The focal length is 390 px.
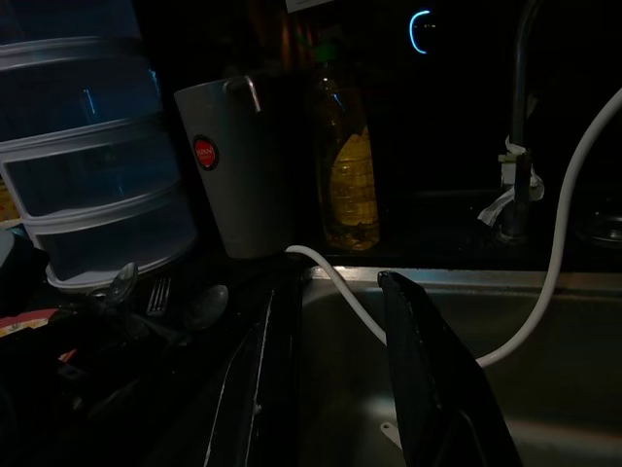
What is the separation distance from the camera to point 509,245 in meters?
0.446

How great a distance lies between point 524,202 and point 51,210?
0.564m

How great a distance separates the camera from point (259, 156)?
48.1cm

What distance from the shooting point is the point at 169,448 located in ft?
0.944

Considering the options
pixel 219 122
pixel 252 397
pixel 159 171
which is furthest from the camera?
pixel 159 171

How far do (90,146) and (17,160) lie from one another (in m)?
0.078

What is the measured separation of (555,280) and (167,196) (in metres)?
0.476

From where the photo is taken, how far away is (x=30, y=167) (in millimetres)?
484

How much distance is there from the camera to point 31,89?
47.8cm

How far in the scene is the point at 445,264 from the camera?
1.485 feet

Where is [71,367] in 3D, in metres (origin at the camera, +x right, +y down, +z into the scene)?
(-0.210, 0.121, 0.339)

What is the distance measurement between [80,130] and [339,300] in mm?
374

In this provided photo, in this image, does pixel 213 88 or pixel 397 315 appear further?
pixel 213 88

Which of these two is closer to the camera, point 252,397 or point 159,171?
point 252,397

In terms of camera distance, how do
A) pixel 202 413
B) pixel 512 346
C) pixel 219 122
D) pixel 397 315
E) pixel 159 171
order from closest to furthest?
pixel 397 315, pixel 202 413, pixel 512 346, pixel 219 122, pixel 159 171

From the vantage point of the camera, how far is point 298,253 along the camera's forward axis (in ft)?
1.708

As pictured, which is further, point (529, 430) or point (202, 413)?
point (529, 430)

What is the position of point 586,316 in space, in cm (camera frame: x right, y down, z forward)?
(27.5, 8.8, 39.0)

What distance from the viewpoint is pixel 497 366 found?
1.411 feet

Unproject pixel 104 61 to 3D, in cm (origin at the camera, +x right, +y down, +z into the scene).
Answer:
(-25.4, -20.4, 47.7)

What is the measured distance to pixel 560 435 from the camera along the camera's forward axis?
0.423 metres

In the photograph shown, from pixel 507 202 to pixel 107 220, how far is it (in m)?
0.476

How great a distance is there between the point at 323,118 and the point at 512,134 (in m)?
0.208
